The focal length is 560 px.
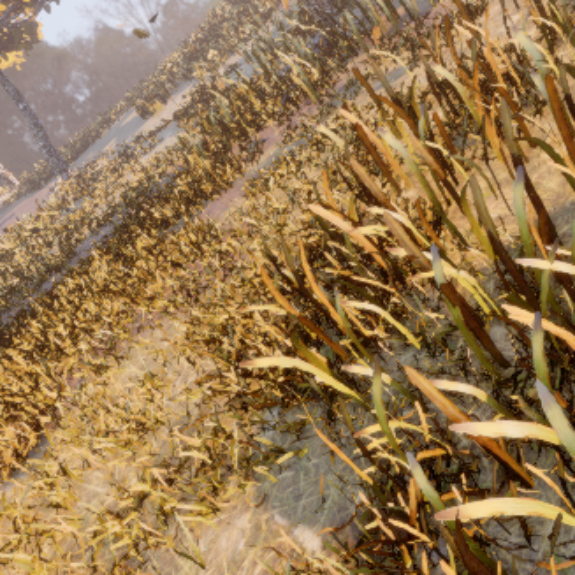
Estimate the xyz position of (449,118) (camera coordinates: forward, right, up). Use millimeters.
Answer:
(6712, 2007, 2069)

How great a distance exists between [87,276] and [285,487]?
8.66 m

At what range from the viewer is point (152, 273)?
9266 mm

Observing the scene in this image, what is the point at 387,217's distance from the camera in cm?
342

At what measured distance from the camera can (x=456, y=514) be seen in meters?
1.88

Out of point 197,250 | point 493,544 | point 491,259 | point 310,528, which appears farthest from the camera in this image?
point 197,250

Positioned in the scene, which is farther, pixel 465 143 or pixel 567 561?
pixel 465 143

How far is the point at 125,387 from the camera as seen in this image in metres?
7.68

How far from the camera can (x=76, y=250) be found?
16.6 meters

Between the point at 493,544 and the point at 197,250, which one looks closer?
the point at 493,544

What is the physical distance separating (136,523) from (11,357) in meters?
6.76

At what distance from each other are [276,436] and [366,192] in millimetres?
2640

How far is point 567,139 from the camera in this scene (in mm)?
3984

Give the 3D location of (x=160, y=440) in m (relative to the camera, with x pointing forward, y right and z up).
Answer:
(6.21, -1.28, -1.62)

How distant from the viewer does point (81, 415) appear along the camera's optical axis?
7698mm

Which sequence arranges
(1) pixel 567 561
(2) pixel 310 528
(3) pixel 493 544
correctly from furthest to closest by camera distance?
1. (2) pixel 310 528
2. (3) pixel 493 544
3. (1) pixel 567 561

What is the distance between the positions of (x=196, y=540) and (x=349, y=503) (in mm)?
1578

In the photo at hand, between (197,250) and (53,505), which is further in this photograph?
(197,250)

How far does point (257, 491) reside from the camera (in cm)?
454

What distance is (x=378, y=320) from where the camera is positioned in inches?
185

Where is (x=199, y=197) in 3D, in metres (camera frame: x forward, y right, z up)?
(12.45, -1.76, 1.89)

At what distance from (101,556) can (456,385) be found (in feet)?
13.5

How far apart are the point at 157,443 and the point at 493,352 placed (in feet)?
13.3
